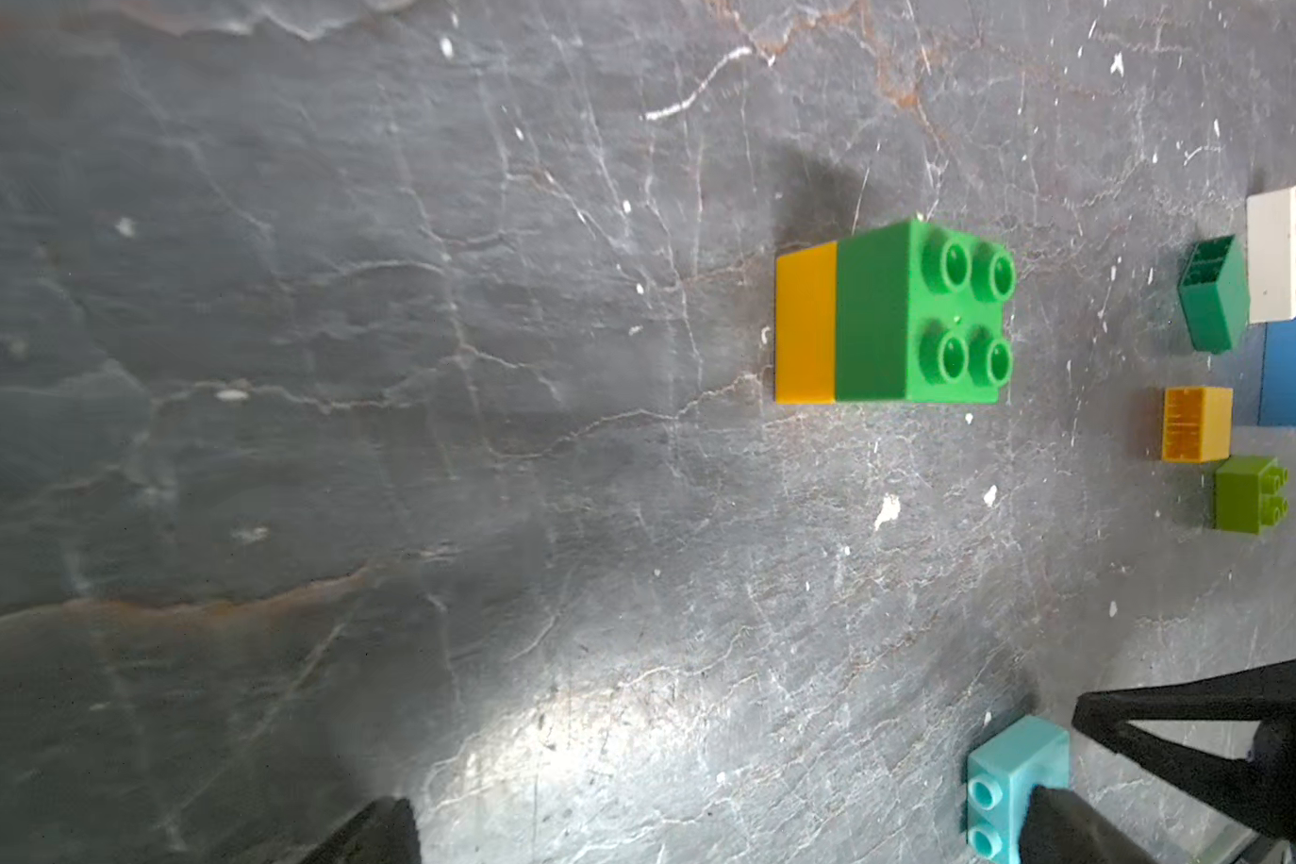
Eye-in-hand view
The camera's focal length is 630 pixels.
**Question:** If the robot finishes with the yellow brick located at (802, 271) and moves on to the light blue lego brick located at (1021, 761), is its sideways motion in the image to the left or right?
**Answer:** Right

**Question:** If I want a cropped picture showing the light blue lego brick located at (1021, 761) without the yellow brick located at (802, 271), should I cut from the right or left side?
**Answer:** Left

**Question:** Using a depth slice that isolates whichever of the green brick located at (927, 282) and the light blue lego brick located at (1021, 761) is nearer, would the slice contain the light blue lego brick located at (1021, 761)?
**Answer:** No

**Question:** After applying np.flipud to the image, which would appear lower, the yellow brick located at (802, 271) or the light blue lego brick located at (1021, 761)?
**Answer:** The yellow brick

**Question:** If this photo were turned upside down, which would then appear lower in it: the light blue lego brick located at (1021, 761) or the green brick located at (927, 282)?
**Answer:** The green brick

